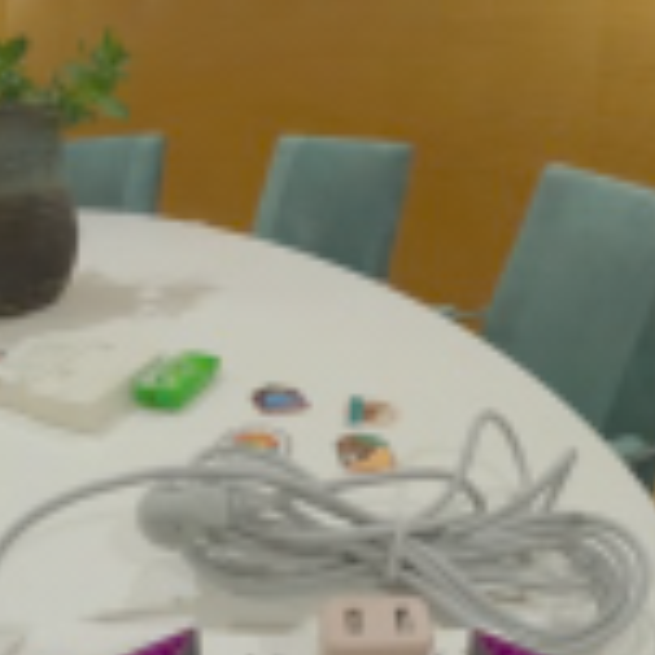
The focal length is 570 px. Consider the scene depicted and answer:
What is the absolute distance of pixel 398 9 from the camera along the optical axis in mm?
2532

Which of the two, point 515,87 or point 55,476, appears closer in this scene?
point 55,476

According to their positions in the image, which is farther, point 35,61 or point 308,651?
point 35,61

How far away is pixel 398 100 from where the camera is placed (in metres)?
2.69

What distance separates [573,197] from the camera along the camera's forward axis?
1.00 m

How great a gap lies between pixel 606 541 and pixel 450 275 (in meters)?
2.56

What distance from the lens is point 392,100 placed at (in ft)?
8.89

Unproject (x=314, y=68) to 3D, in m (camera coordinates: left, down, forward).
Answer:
(0.075, -1.435, 2.882)

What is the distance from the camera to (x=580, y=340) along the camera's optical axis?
92.1cm

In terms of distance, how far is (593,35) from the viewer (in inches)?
77.06

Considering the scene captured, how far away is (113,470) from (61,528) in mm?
71

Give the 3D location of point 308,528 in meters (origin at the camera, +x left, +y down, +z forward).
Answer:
(0.011, 0.105, 0.286)

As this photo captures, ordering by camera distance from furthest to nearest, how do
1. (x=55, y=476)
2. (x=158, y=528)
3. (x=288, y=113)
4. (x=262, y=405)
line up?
(x=288, y=113)
(x=262, y=405)
(x=55, y=476)
(x=158, y=528)

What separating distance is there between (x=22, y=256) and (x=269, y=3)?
2.81m

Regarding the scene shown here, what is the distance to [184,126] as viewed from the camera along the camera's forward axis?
3.21 metres

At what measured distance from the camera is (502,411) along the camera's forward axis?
516 millimetres

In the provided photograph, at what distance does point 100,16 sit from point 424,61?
204.7 cm

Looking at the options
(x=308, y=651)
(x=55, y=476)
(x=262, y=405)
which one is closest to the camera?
(x=308, y=651)

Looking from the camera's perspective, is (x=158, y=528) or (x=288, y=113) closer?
(x=158, y=528)

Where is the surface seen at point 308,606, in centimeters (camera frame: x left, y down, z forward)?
(1.1, 14.9, 27.9)

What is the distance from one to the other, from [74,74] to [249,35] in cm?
266.1

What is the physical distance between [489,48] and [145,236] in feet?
6.32

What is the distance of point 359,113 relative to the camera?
2830 millimetres
